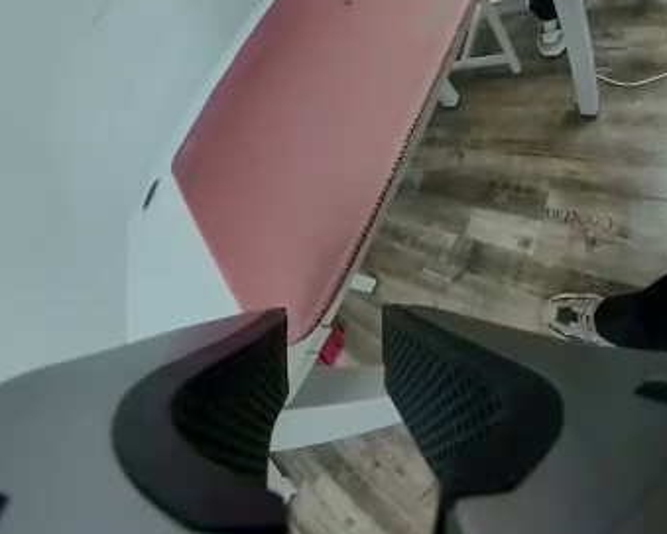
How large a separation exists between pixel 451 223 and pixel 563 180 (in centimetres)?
35.8

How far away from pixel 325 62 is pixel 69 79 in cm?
71.9

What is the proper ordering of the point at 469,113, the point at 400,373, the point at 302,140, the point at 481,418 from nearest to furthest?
1. the point at 481,418
2. the point at 400,373
3. the point at 302,140
4. the point at 469,113

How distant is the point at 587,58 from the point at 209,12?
952 mm

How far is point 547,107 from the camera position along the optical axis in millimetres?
712

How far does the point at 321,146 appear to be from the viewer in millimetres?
134

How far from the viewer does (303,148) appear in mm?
142

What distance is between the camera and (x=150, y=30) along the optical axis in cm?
49.0

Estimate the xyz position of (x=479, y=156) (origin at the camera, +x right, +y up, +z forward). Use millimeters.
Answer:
(484, 337, 869)

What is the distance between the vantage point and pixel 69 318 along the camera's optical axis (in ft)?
2.138

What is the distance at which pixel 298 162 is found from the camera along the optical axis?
0.144m

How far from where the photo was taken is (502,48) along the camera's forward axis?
713 mm

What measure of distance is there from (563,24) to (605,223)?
483 millimetres

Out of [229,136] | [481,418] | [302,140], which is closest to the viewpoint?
[481,418]

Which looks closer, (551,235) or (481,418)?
(481,418)

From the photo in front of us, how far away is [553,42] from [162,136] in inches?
49.48

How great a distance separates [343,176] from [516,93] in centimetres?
104.4

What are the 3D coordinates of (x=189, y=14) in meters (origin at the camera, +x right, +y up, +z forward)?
(-0.375, 0.604, 0.518)

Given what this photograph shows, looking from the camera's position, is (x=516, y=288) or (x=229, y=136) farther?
(x=516, y=288)

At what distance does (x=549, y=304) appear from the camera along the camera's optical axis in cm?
63.9

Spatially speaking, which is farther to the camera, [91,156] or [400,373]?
[91,156]

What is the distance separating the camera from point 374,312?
1.066 meters

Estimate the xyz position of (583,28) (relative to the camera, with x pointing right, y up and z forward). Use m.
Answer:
(0.534, 0.441, 0.369)
